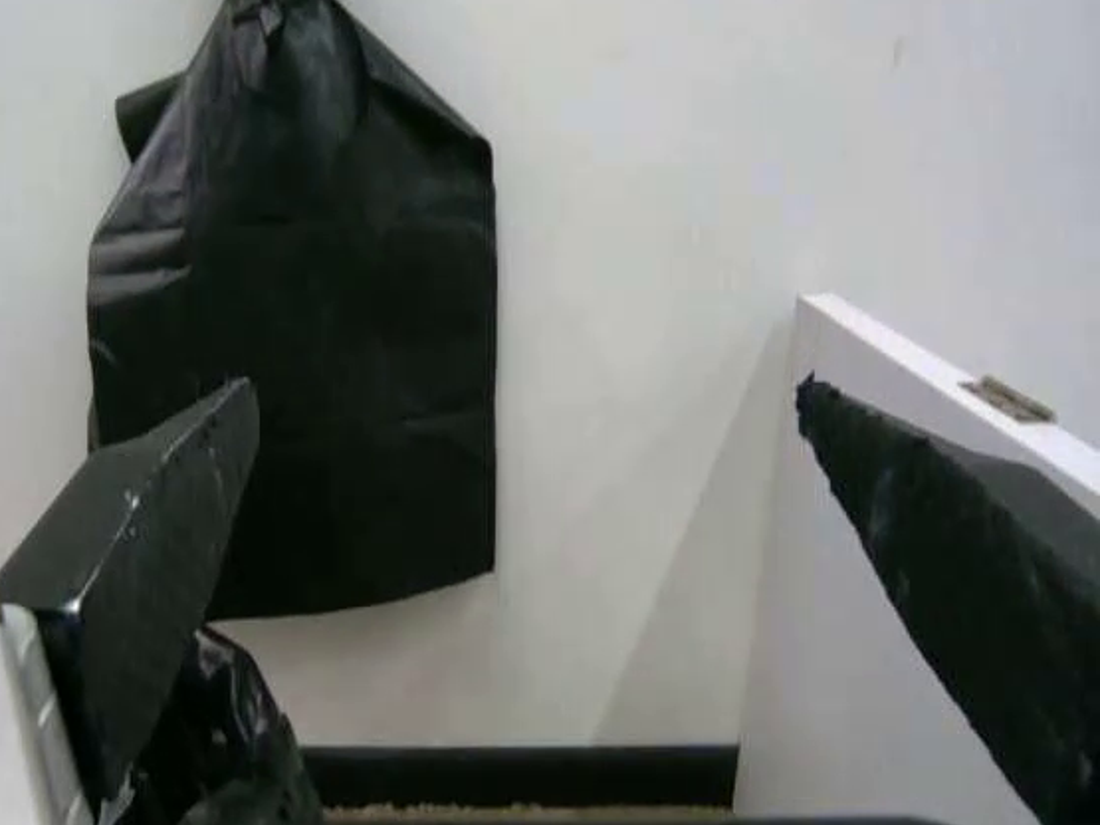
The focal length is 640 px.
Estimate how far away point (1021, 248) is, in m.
0.557
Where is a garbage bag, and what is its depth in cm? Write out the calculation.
Pixel: (296, 240)
Opposite edges: (90, 263), (494, 263)
Apparent span = 494 - 90 = 404 px
Physical span ≈ 30.7 cm
Depth = focal length · physical span / apparent span = 640 · 30.7 / 404 = 48.6 cm
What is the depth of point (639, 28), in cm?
50.9
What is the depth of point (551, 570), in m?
0.617
